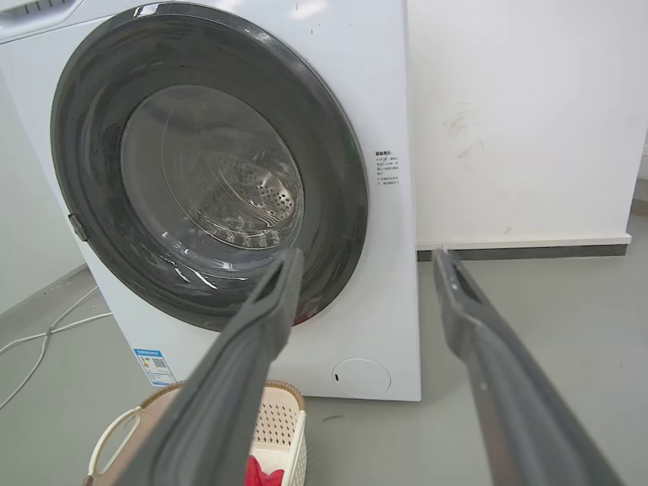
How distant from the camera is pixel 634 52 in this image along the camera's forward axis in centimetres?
72.5

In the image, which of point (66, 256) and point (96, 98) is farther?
point (66, 256)

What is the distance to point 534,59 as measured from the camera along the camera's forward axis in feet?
2.611

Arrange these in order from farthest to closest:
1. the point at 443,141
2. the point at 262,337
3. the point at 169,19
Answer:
the point at 443,141 > the point at 169,19 > the point at 262,337

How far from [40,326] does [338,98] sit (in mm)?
1326

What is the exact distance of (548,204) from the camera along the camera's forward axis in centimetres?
94.6

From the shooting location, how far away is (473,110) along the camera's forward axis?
89.0cm

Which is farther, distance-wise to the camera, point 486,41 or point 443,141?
point 443,141

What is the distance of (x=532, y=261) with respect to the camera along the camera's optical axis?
102.7 centimetres

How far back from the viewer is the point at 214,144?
0.527 m

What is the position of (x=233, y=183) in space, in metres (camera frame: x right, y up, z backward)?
(-0.144, 0.096, -0.555)

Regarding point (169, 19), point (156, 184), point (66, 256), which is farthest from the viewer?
point (66, 256)

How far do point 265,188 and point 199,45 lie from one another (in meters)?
0.210

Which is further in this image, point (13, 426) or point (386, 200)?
point (13, 426)

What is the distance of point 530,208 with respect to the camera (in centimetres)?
96.5

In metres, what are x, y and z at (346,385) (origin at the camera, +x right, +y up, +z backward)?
(0.045, -0.280, -0.656)

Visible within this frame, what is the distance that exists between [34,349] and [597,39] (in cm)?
180.0

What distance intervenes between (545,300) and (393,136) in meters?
0.742

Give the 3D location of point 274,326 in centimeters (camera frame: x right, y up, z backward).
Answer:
(-1.2, -2.1, -8.8)

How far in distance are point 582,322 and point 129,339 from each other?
3.442 ft

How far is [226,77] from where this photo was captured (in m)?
0.423

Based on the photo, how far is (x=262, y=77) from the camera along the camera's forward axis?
0.401 m

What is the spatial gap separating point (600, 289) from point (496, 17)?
785 mm
